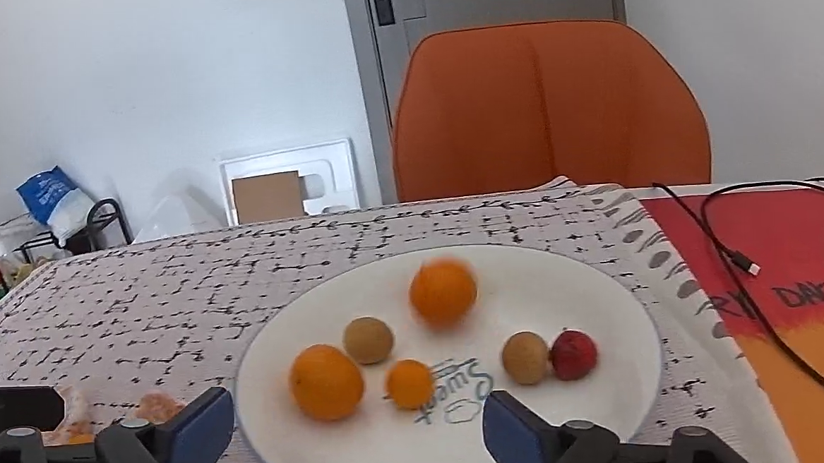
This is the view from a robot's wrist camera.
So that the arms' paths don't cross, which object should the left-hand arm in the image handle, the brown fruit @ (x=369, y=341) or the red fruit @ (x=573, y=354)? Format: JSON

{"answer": "the brown fruit"}

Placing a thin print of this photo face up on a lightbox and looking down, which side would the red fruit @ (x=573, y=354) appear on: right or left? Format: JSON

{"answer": "right"}

